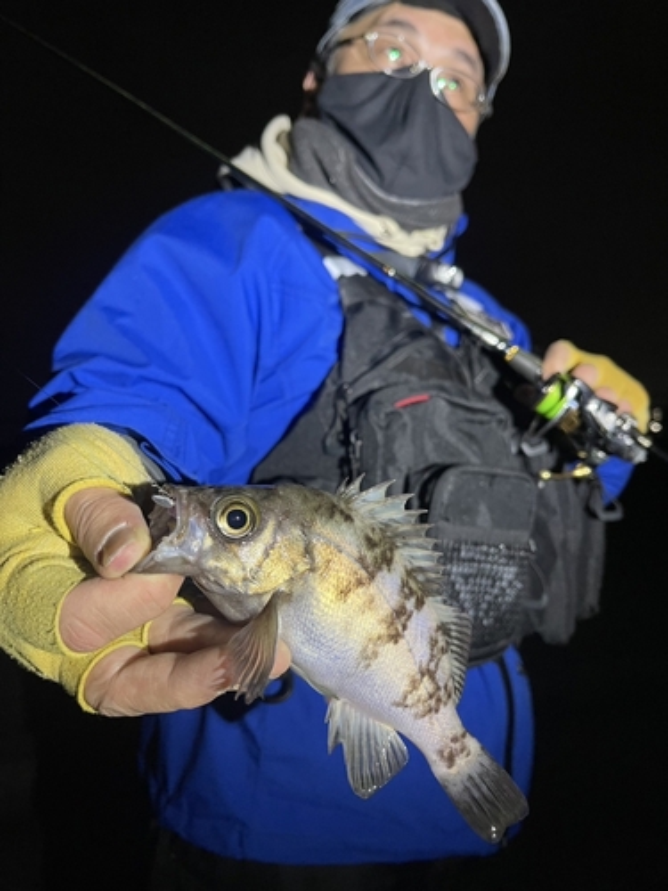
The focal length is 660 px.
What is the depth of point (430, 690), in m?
0.367
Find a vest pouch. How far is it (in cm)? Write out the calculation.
Position in the image: (487, 549)
Opposite edges: (480, 467), (496, 656)
Size in pixels = √((496 − 480)² + (656 − 467)²) = 190 px
Real size ≈ 13.7 cm
Depth = focal length × real size / size in pixels = 660 × 13.7 / 190 = 47.6 cm
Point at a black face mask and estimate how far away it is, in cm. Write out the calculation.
Position in the image: (399, 134)
Opposite edges: (325, 81), (467, 182)
Size in pixels = √((467 − 325)² + (182 − 81)²) = 174 px
Real size ≈ 15.5 cm
Depth = focal length × real size / size in pixels = 660 × 15.5 / 174 = 58.8 cm
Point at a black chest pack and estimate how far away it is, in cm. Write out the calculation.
Position in the image: (451, 471)
Opposite edges: (341, 278), (579, 617)
Size in pixels = √((579 − 341)² + (617 − 278)²) = 414 px
Real size ≈ 30.3 cm
Depth = focal length × real size / size in pixels = 660 × 30.3 / 414 = 48.3 cm
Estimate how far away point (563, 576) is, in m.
0.575
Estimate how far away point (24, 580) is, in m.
0.295
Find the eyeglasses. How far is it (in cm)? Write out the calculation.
Position in the image: (412, 66)
Opposite edges: (350, 38), (488, 107)
Size in pixels = √((488 − 350)² + (107 − 38)²) = 154 px
Real size ≈ 14.5 cm
Depth = focal length × real size / size in pixels = 660 × 14.5 / 154 = 62.1 cm
